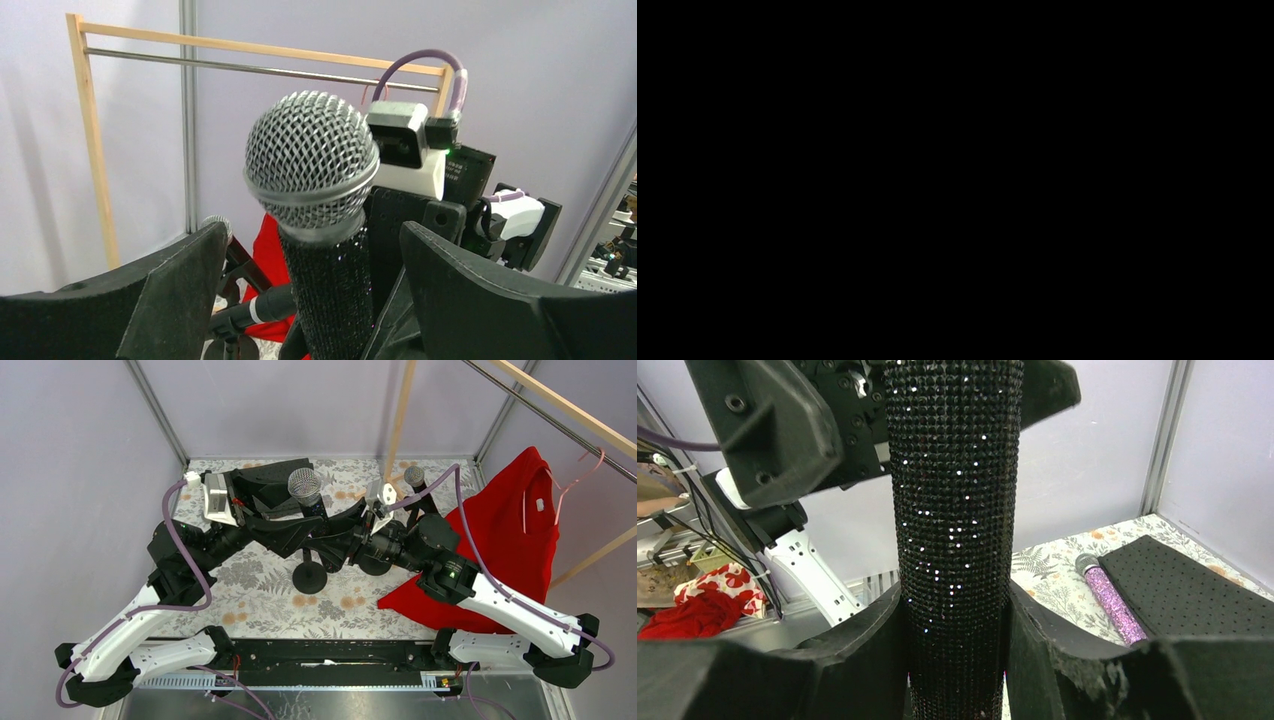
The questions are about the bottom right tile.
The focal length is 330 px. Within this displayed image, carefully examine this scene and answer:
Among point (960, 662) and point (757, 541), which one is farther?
point (757, 541)

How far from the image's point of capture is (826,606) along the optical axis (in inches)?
19.22

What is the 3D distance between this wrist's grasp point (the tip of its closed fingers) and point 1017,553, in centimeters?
70.3

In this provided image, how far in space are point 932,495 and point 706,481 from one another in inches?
18.64

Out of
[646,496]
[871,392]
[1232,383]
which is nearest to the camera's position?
[871,392]

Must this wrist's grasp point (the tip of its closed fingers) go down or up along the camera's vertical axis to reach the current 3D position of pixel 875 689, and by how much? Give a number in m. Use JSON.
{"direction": "down", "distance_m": 0.020}

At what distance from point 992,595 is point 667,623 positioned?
94.3 centimetres

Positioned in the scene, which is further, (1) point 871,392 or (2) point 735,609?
(2) point 735,609

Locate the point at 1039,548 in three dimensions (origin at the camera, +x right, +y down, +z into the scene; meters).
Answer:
(0.210, 0.011, 0.841)

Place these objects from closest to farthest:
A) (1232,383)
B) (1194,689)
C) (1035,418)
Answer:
(1194,689) < (1035,418) < (1232,383)

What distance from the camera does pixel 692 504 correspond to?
2.003 ft

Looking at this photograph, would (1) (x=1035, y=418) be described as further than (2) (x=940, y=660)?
Yes

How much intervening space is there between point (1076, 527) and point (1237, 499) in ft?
1.144

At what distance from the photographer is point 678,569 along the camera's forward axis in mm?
1110

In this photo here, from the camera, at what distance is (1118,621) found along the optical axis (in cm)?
59.7

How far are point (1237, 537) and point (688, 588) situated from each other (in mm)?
1288

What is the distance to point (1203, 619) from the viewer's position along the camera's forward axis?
591 millimetres

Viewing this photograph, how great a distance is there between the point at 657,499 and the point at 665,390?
0.751m

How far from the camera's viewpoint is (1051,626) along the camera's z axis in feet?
0.288

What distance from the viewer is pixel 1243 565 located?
2.266ft

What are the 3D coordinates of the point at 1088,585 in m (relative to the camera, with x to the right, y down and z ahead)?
(0.287, 0.092, 0.714)

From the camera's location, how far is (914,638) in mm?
111

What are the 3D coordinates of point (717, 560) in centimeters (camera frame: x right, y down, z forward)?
(-65.1, 4.4, 86.8)

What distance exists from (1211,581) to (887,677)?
770 mm

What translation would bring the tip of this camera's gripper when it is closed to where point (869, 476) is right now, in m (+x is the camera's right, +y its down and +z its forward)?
(-0.043, -0.051, 0.008)

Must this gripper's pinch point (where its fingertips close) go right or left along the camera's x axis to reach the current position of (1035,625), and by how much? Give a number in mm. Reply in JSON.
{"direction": "right", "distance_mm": 22}

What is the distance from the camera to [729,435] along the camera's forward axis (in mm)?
123
